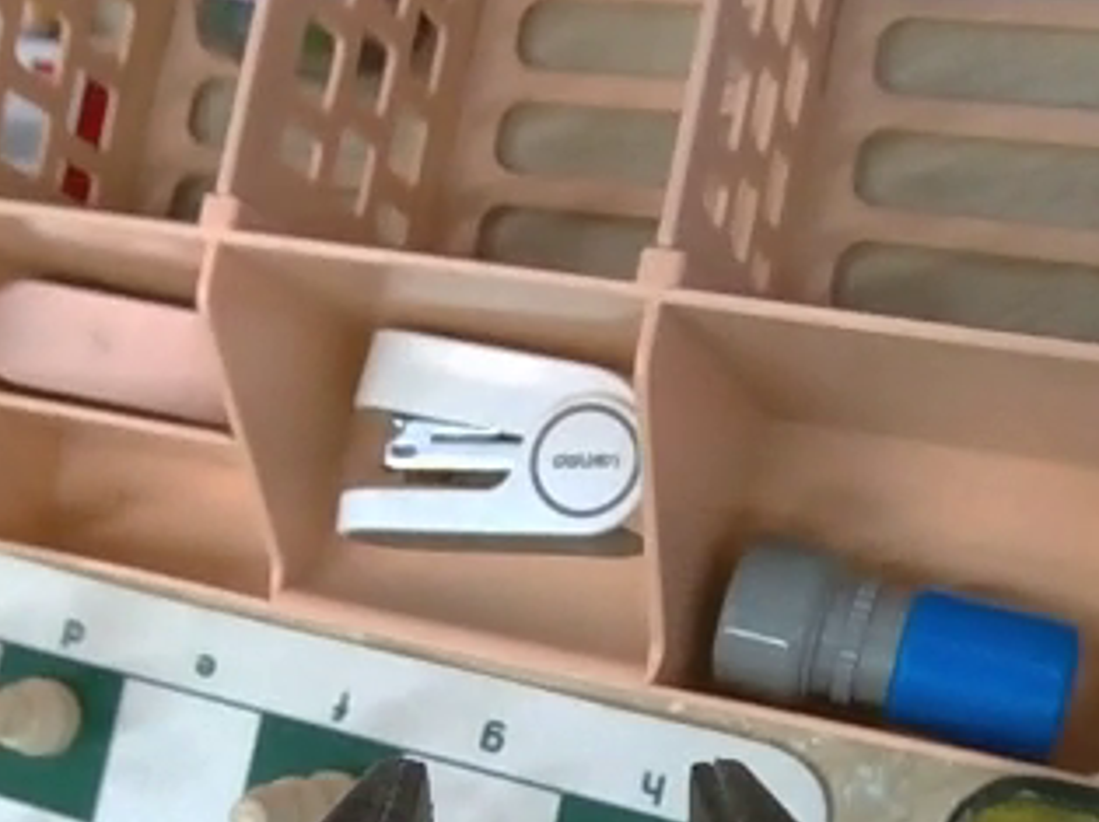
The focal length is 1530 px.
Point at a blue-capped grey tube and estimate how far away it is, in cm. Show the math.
Position in the image: (901, 648)
Edges: (723, 610), (1068, 703)
Size in the image = √((1068 - 723)² + (703 - 610)²) = 357 px
Physical size ≈ 6.3 cm
Distance from the camera = focal length × physical size / size in the image = 1530 × 6.3 / 357 = 27.0 cm
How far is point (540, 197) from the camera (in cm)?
33.4
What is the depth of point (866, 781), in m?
0.307
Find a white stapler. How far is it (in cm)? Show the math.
Position in the image: (477, 442)
Edges: (486, 543), (501, 351)
Size in the image = √((501 - 486)² + (543 - 351)²) = 193 px
Physical size ≈ 3.6 cm
Distance from the camera = focal length × physical size / size in the image = 1530 × 3.6 / 193 = 28.5 cm
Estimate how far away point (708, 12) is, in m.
0.234
